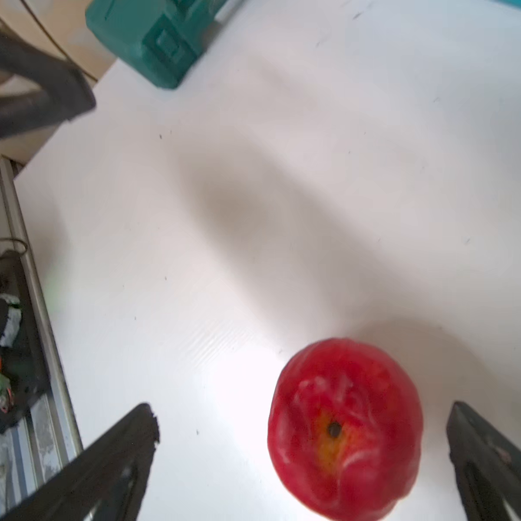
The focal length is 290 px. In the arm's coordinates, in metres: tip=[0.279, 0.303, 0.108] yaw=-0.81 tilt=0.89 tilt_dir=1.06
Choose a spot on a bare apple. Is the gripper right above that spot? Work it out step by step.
Bare apple: at (346, 433)
Going straight down, the gripper lands at: (325, 412)
Offset right in the picture ≈ 0.009 m
Offset up in the picture ≈ -0.007 m
Picture right, in the arm's axes = (cos(yaw), sin(yaw)) = (cos(-0.81), sin(-0.81)) = (0.689, -0.724)
Picture up, in the arm's axes = (-sin(yaw), cos(yaw)) = (0.724, 0.689)
Move = offset right × picture right + offset up × picture up = 0.009 × (0.689, -0.724) + (-0.007) × (0.724, 0.689) = (0.001, -0.011) m
Goal = tip + move = (0.279, 0.303) + (0.001, -0.011) = (0.280, 0.292) m
Distance to move = √(0.001² + (-0.011)²) = 0.011 m
Lined up (within 0.02 m)? 0.011 < 0.02, so yes
